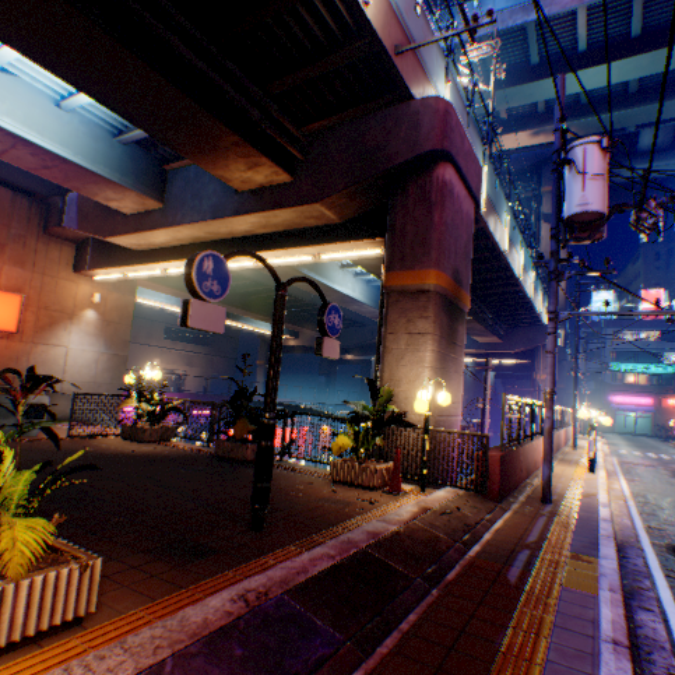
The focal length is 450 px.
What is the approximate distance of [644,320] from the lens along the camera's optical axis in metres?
62.5

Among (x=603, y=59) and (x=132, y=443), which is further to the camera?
(x=603, y=59)

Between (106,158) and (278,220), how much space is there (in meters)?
5.52

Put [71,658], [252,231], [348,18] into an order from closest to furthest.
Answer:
[71,658] < [348,18] < [252,231]

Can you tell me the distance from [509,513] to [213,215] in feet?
38.0

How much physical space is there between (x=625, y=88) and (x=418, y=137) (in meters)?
29.9

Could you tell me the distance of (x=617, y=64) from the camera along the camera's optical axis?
89.8 ft

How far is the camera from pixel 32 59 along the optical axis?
28.4ft

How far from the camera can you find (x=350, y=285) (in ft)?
88.2

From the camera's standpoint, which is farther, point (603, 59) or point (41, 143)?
point (603, 59)

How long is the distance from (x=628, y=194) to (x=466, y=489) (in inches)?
1962

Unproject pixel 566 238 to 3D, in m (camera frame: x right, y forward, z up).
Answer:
(5.54, 10.88, 2.38)

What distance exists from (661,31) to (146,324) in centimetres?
5115

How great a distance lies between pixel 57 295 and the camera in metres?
19.7

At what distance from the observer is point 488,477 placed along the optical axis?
907 cm

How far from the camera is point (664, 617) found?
16.4ft

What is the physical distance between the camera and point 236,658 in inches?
116

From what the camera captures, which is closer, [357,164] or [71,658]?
[71,658]

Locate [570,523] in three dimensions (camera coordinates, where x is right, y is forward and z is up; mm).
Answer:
(4205, 8014, -3357)

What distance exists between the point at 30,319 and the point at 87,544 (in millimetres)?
17672

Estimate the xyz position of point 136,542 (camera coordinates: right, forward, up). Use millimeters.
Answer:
(-2182, 4802, -2234)

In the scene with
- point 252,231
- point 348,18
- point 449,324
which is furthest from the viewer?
point 252,231

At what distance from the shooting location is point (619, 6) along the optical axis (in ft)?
83.5
